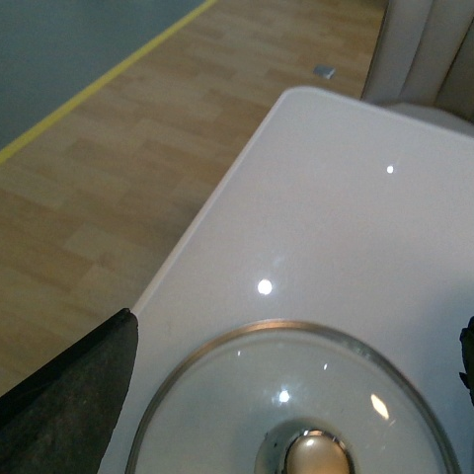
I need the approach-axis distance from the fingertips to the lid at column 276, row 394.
137 millimetres
